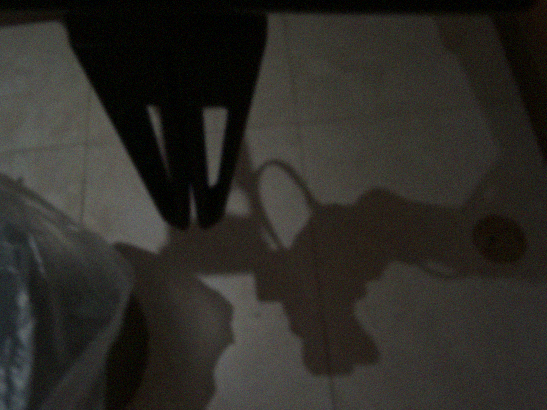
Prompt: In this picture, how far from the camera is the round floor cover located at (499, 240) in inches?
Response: 17.5 inches

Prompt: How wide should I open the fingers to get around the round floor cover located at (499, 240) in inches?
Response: 2.4 inches

